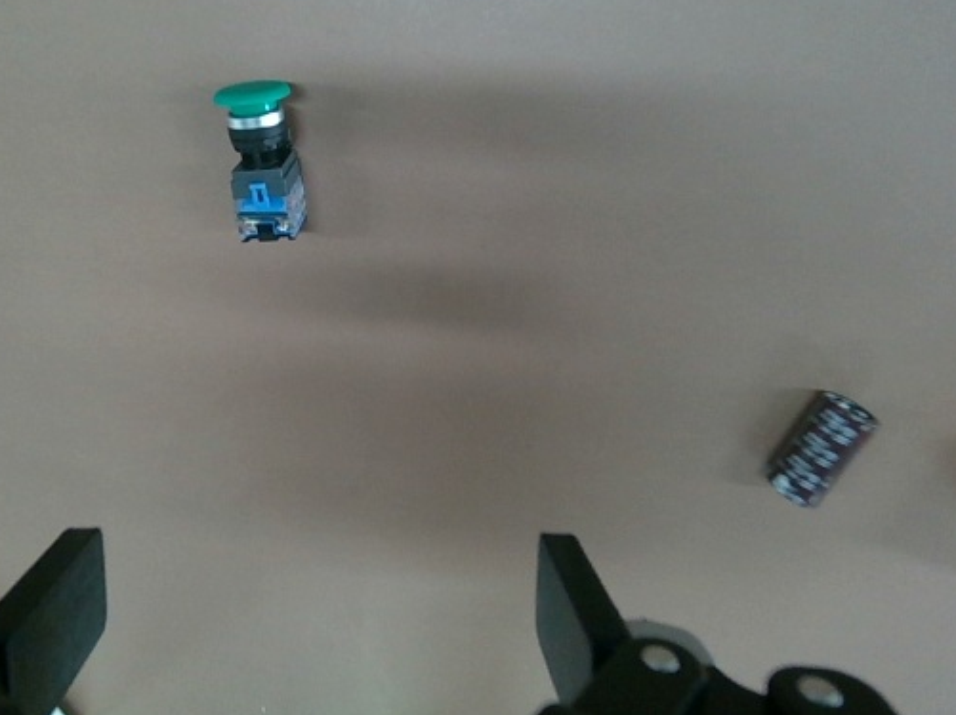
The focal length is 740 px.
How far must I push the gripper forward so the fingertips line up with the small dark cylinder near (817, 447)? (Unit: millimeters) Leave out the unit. 234
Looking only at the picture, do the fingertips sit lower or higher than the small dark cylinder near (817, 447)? lower
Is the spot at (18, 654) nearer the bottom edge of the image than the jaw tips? yes
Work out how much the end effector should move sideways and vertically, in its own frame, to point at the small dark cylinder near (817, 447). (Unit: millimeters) right by 257 and down by 59
